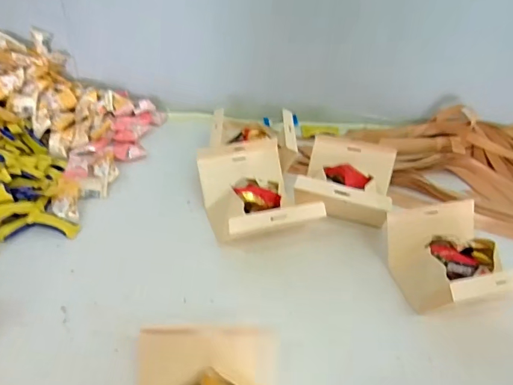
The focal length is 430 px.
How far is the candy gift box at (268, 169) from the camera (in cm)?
59.6
